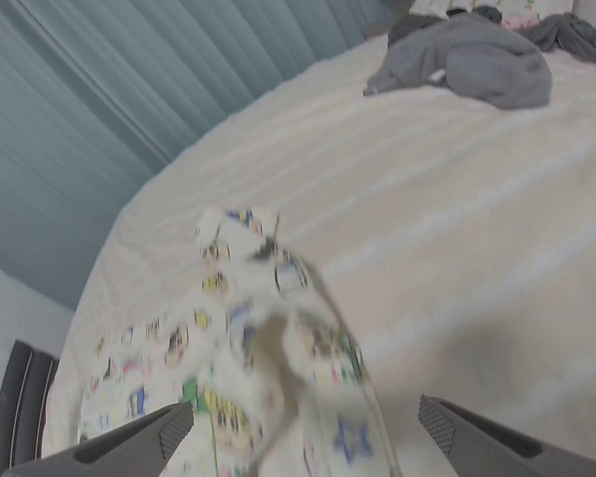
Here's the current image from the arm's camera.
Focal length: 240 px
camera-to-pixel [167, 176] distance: 88.8 centimeters
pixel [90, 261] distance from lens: 144.7 centimeters
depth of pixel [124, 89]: 98.2 centimeters
